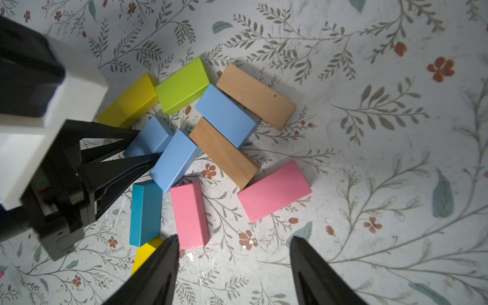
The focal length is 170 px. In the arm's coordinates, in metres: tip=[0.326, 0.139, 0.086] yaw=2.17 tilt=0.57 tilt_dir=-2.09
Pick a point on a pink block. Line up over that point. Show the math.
Pink block: pixel (277, 191)
Going straight down, the gripper lands at: (256, 212)
Gap right in the image ≈ 0.018 m
Gap up in the image ≈ 0.019 m
Image right, in the arm's axes = (cos(yaw), sin(yaw)) = (cos(2.17), sin(2.17)) = (-0.564, 0.826)
Image up, in the arm's axes = (-sin(yaw), cos(yaw)) = (-0.826, -0.564)
Move = gap right × image right + gap up × image up = 0.018 × (-0.564, 0.826) + 0.019 × (-0.826, -0.564) = (-0.026, 0.004) m
Goal = tip + move = (0.326, 0.139) + (-0.026, 0.004) = (0.300, 0.143) m
Length of the move = √((-0.026)² + 0.004²) = 0.026 m
Lined up already (within 0.02 m)? 0.026 ≥ 0.02, so no
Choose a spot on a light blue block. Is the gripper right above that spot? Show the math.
Light blue block: pixel (180, 153)
Going straight down, the gripper lands at: (256, 212)
Gap right in the image ≈ -0.081 m
Gap up in the image ≈ 0.050 m
Image right, in the arm's axes = (cos(yaw), sin(yaw)) = (cos(2.17), sin(2.17)) = (-0.564, 0.826)
Image up, in the arm's axes = (-sin(yaw), cos(yaw)) = (-0.826, -0.564)
Move = gap right × image right + gap up × image up = -0.081 × (-0.564, 0.826) + 0.050 × (-0.826, -0.564) = (0.004, -0.095) m
Goal = tip + move = (0.326, 0.139) + (0.004, -0.095) = (0.330, 0.044) m
Length of the move = √(0.004² + (-0.095)²) = 0.095 m
Lined up (within 0.02 m)? 0.095 ≥ 0.02, so no
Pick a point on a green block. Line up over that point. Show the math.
Green block: pixel (182, 89)
Going straight down, the gripper lands at: (256, 212)
Gap right in the image ≈ -0.079 m
Gap up in the image ≈ 0.113 m
Image right, in the arm's axes = (cos(yaw), sin(yaw)) = (cos(2.17), sin(2.17)) = (-0.564, 0.826)
Image up, in the arm's axes = (-sin(yaw), cos(yaw)) = (-0.826, -0.564)
Move = gap right × image right + gap up × image up = -0.079 × (-0.564, 0.826) + 0.113 × (-0.826, -0.564) = (-0.049, -0.129) m
Goal = tip + move = (0.326, 0.139) + (-0.049, -0.129) = (0.277, 0.010) m
Length of the move = √((-0.049)² + (-0.129)²) = 0.138 m
Lined up already (within 0.02 m)? 0.138 ≥ 0.02, so no
